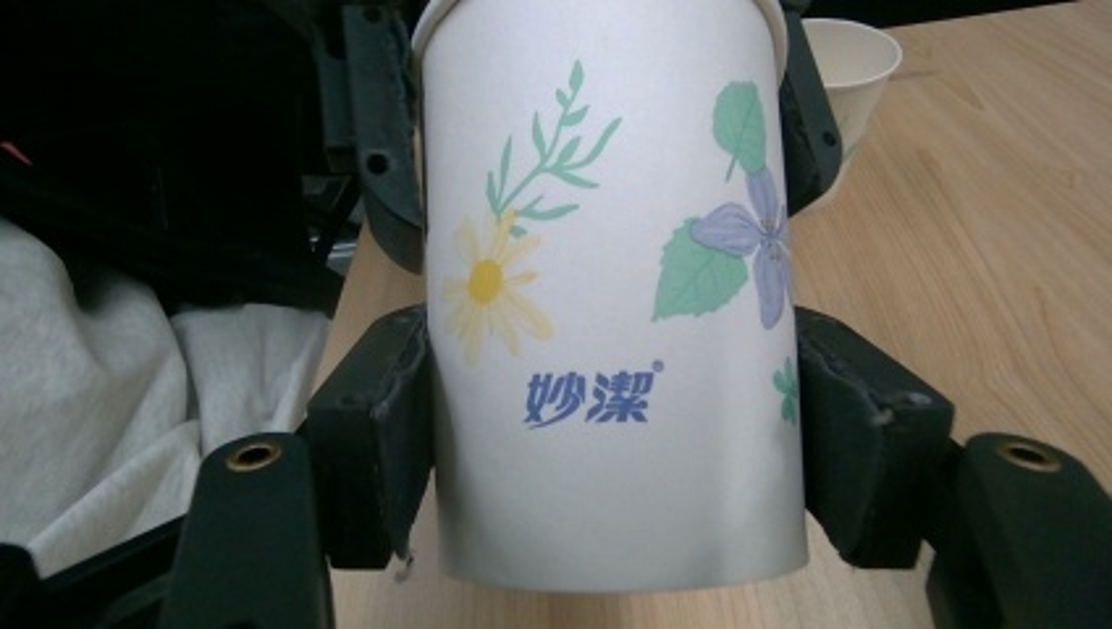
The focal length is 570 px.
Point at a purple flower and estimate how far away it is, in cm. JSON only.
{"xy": [738, 234], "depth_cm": 7.3}
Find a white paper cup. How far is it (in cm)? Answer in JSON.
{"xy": [612, 321], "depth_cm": 6.9}
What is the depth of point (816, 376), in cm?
7.9
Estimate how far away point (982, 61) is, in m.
0.39
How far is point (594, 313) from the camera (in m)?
0.07
